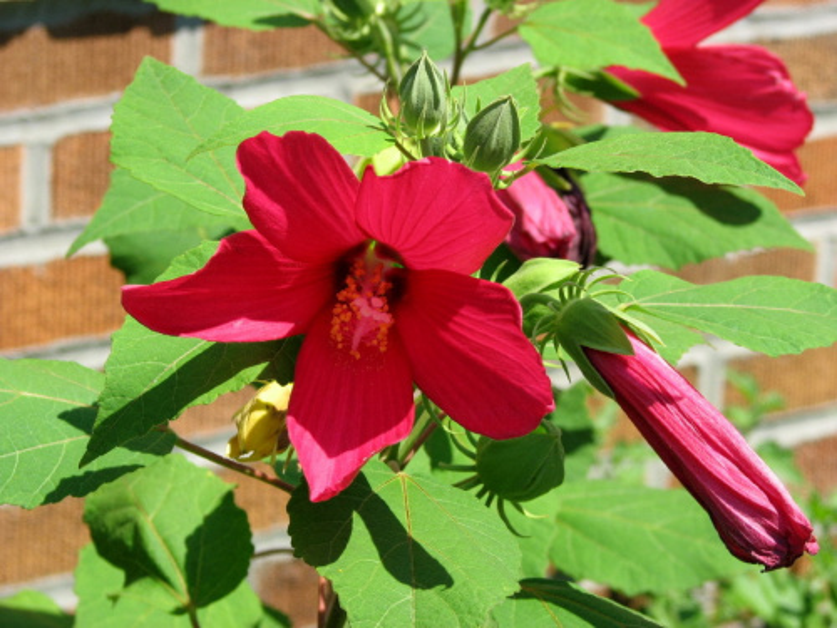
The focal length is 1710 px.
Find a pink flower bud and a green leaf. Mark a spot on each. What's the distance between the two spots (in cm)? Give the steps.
Pink flower bud: pixel (708, 458), depth: about 68.0 cm
Green leaf: pixel (673, 159), depth: about 63.5 cm
Gap across the image: about 11.6 cm
Depth gap = 68.0 - 63.5 = 4.5 cm
Distance = sqrt(gap across the image^2 + depth gap^2) = sqrt(11.6^2 + 4.5^2) = 12.4 cm
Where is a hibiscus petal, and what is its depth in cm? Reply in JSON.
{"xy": [236, 295], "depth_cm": 65.3}
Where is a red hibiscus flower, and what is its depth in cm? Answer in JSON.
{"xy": [364, 300], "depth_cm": 69.0}
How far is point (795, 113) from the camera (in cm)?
87.9
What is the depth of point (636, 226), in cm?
91.6
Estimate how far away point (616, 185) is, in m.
0.94
